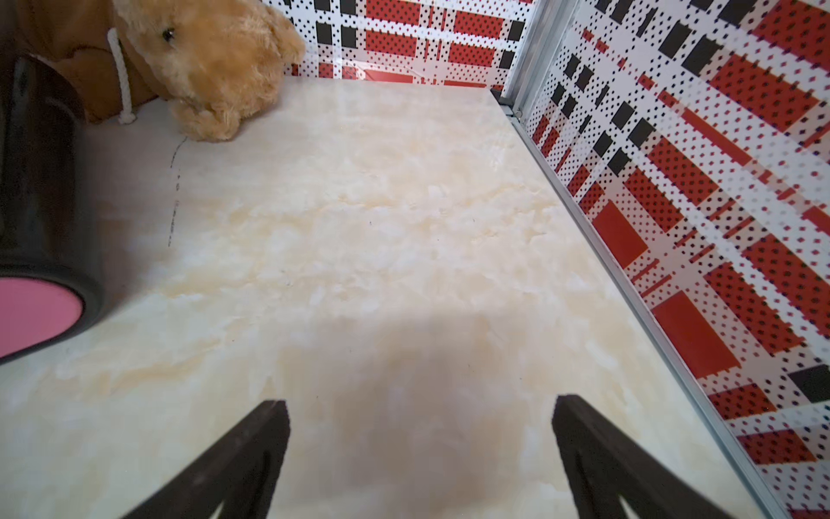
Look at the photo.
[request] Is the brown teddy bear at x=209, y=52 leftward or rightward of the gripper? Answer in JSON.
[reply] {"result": "left"}
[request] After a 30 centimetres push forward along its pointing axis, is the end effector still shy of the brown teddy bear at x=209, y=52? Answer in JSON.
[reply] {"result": false}
